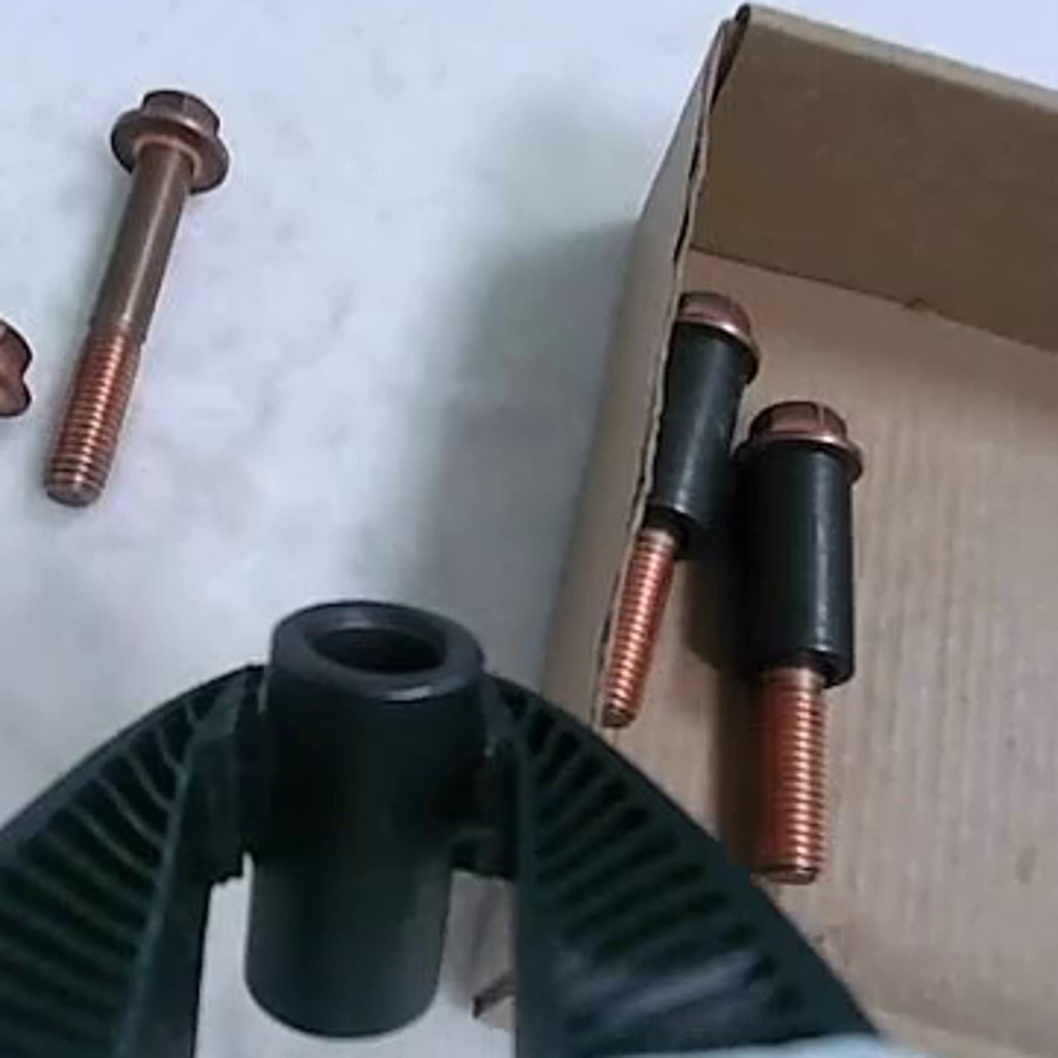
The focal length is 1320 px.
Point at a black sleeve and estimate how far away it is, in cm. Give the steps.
Location: (364, 836)
Endpoints: (335, 1035), (404, 607)
Size in the image = √((404 - 335)² + (1035 - 607)²) = 434 px
Real size ≈ 4.2 cm
Depth = focal length × real size / size in the image = 1320 × 4.2 / 434 = 12.8 cm
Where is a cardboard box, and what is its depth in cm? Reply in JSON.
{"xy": [986, 162], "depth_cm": 21.7}
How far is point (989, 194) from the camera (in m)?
0.223
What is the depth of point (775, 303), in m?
0.246
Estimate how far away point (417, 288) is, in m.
0.243
